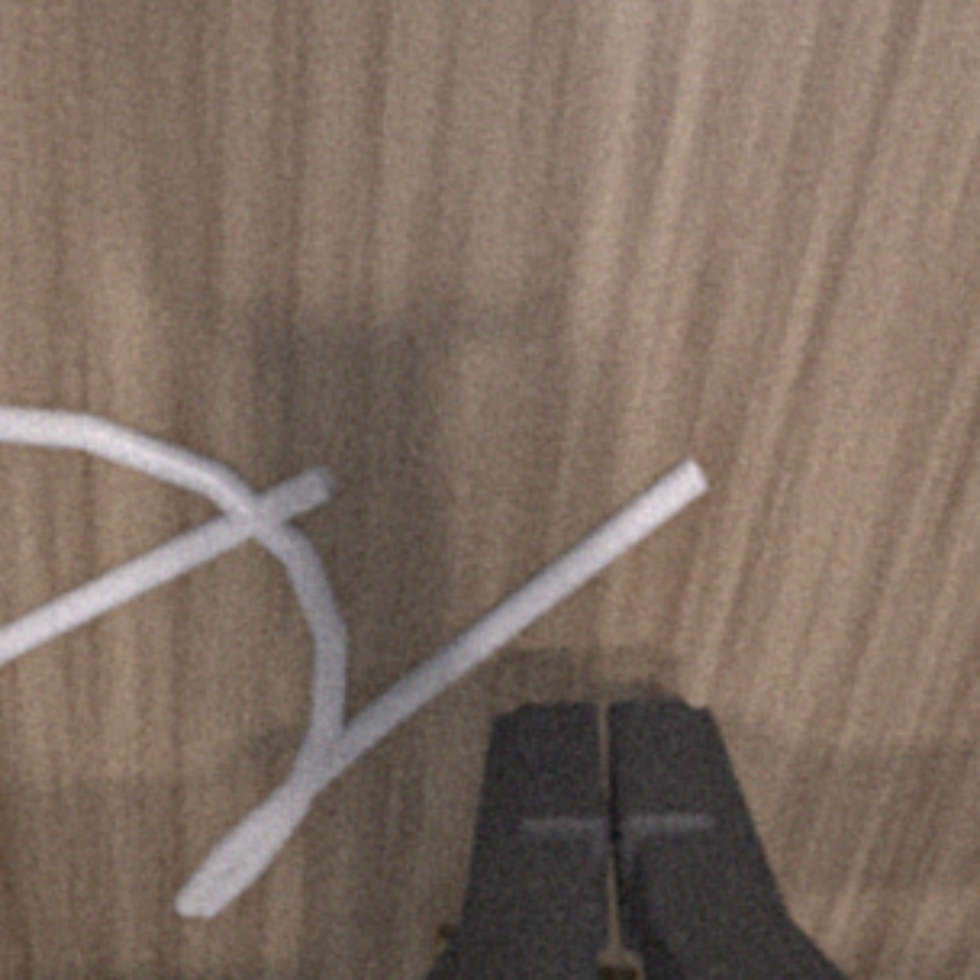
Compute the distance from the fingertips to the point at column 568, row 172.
5.3 centimeters
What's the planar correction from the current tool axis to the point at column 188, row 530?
Left 3.9 centimeters, then up 1.8 centimeters
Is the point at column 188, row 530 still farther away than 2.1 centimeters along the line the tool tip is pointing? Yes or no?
No
